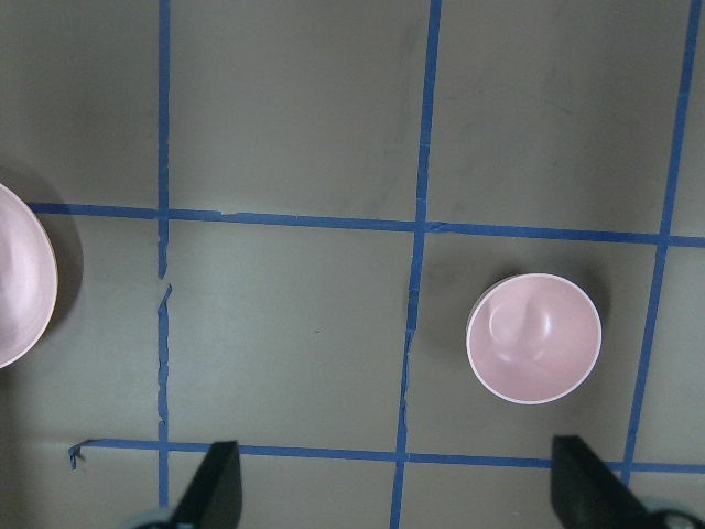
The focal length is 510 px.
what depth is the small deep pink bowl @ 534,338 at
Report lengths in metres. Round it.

0.49 metres

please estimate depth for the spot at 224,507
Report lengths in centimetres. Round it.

13 centimetres

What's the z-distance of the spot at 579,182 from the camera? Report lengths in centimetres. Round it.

48 centimetres

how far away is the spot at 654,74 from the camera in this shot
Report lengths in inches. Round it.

18 inches

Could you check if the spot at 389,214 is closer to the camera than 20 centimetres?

no

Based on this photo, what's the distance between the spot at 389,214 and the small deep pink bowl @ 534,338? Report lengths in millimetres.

185 millimetres

